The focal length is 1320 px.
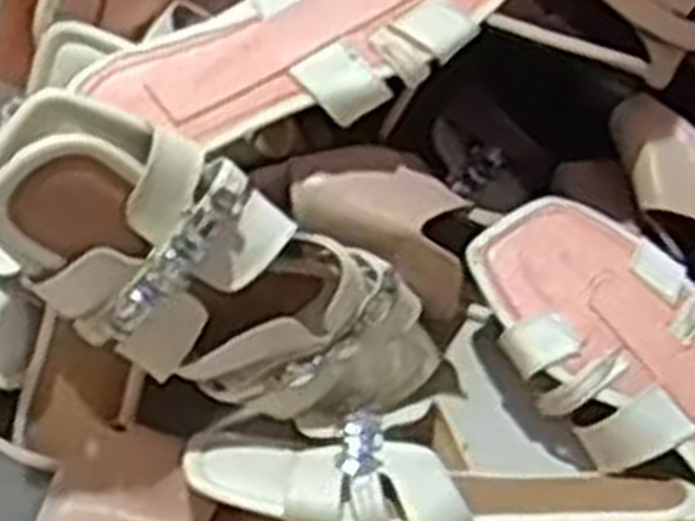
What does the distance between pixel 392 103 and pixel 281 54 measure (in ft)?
0.193

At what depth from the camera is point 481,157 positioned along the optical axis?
73.0 centimetres

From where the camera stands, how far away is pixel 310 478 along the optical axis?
60.5 centimetres

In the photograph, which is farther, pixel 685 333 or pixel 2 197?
pixel 685 333

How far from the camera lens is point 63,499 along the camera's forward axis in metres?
0.642

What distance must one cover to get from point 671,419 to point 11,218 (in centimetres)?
31.2

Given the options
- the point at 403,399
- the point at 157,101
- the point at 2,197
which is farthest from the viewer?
the point at 403,399

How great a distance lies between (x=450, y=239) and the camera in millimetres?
662

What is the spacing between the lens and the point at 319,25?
618mm

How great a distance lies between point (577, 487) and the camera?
2.073ft

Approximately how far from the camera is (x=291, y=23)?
61.8cm

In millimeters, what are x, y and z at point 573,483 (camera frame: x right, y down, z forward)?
(111, 110, 638)

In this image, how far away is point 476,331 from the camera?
710 mm

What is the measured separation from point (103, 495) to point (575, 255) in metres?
0.259

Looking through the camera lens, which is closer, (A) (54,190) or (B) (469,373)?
(A) (54,190)

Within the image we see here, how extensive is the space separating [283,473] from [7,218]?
17.4 centimetres

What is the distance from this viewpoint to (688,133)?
0.672 meters

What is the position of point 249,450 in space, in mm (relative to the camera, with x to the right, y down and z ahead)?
(-47, 92, 640)

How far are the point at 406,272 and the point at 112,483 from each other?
0.572ft

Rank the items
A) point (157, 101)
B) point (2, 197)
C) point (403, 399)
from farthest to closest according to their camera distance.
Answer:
1. point (403, 399)
2. point (157, 101)
3. point (2, 197)

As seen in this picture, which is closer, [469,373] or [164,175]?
[164,175]

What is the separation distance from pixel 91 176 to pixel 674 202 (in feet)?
0.948

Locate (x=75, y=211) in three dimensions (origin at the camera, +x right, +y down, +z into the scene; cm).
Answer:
(-10.9, -1.9, 55.2)
